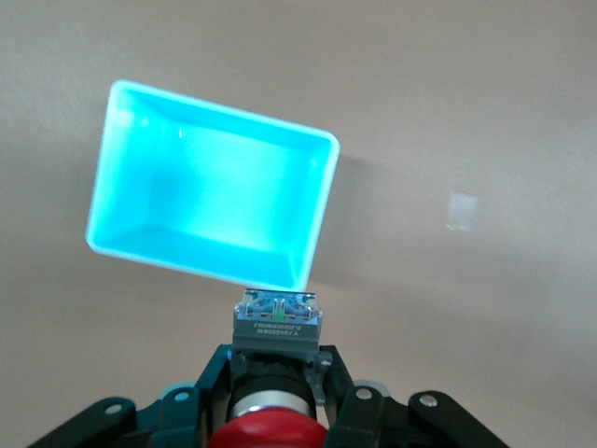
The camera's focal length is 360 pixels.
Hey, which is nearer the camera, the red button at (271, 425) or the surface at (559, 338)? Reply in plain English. Between the red button at (271, 425) and the surface at (559, 338), the lens is nearest to the red button at (271, 425).
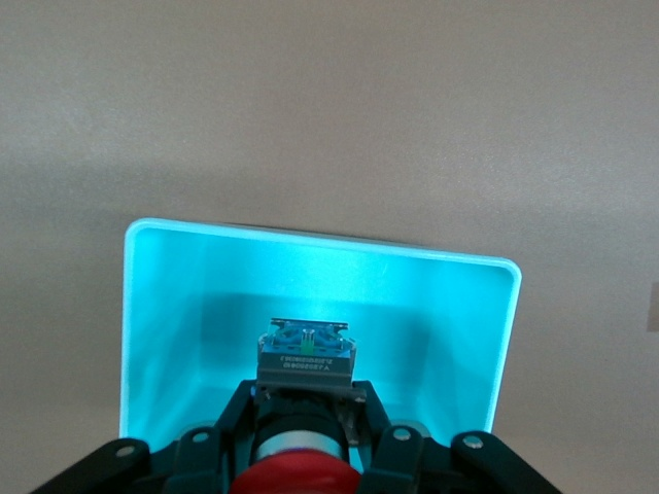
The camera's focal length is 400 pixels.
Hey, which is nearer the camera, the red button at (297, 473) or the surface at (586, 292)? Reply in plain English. Between the red button at (297, 473) and the surface at (586, 292), the lens is nearest to the red button at (297, 473).
